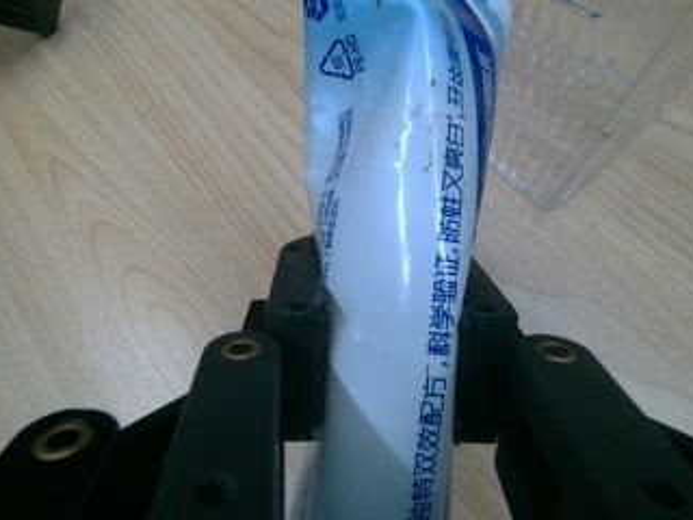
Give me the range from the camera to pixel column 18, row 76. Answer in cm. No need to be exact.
Looks like 25 centimeters.
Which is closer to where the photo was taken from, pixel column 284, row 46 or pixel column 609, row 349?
Pixel column 609, row 349 is closer.
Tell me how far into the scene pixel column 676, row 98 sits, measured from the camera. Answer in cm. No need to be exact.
Roughly 21 centimeters from the viewpoint.
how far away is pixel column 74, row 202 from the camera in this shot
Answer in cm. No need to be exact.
That's 21 centimeters.
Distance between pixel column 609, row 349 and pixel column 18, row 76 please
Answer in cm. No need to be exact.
Looks like 31 centimeters.
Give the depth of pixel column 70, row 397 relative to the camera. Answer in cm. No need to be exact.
Around 18 centimeters.
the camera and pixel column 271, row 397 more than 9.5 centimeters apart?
Nope.
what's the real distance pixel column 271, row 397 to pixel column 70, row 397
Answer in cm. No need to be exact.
roughly 15 centimeters
